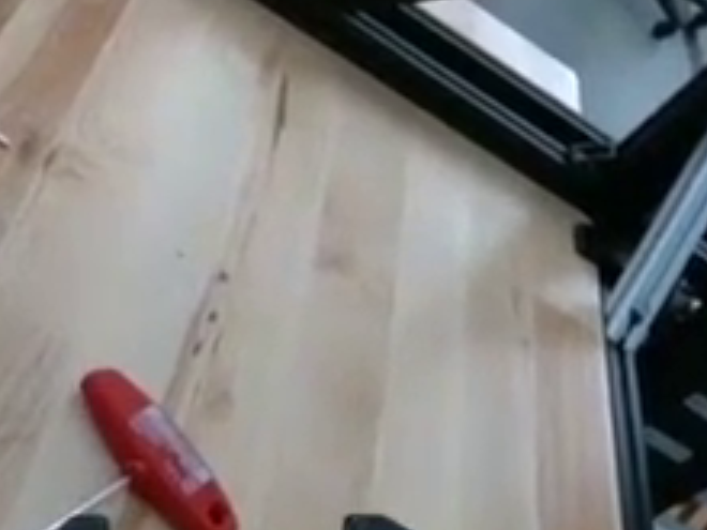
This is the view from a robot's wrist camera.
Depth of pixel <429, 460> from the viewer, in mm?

I'd say 462 mm.

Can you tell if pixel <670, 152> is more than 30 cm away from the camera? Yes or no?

Yes

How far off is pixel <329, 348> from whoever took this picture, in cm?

Approximately 47.0 cm.

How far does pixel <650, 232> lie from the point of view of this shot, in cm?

I'd estimate 66.0 cm.

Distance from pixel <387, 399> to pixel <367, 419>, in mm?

The distance is about 19 mm.

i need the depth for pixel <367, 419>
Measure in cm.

About 45.6 cm from the camera.

